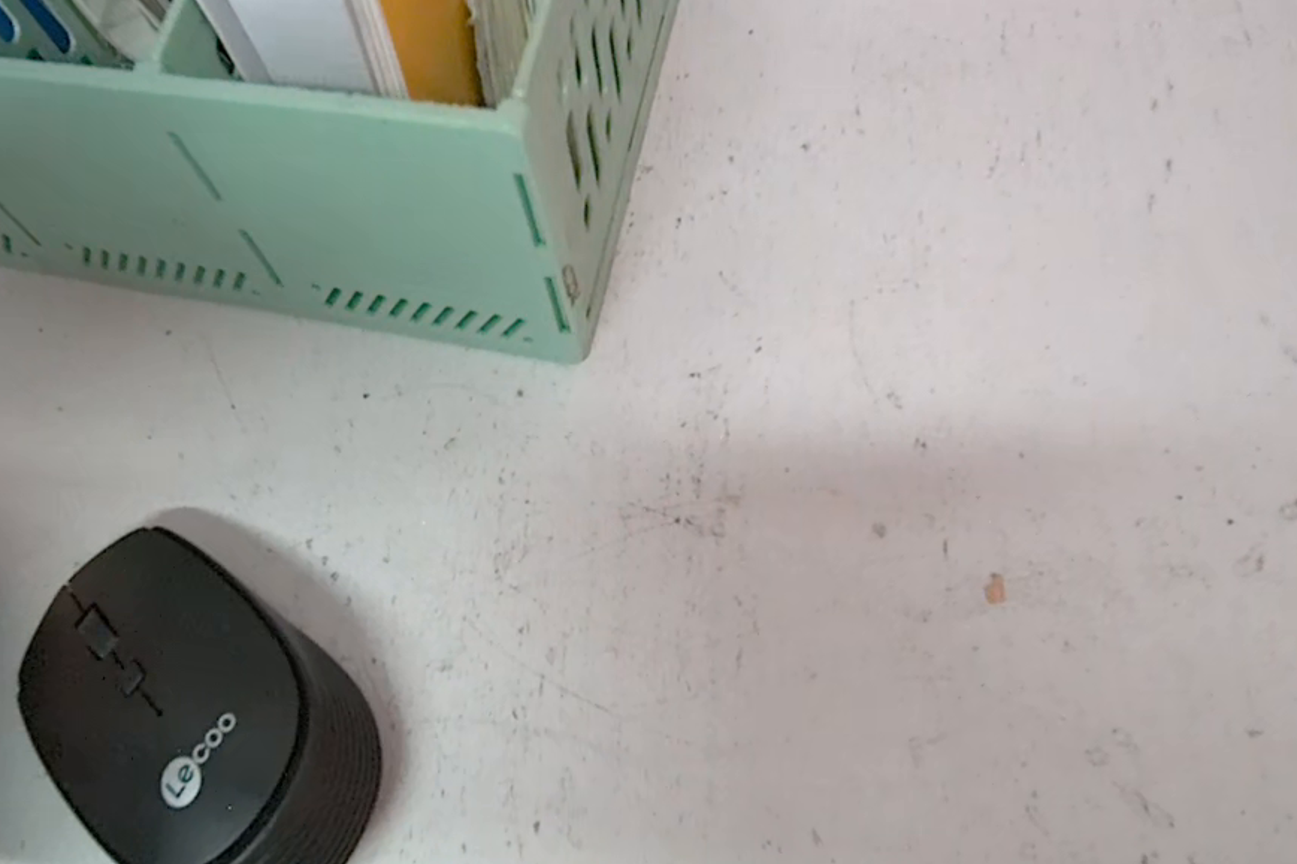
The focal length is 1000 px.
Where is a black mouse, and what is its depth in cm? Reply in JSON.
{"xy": [199, 728], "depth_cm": 21.5}
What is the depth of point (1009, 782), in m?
0.207
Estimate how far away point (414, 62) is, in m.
0.192
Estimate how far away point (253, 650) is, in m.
0.221
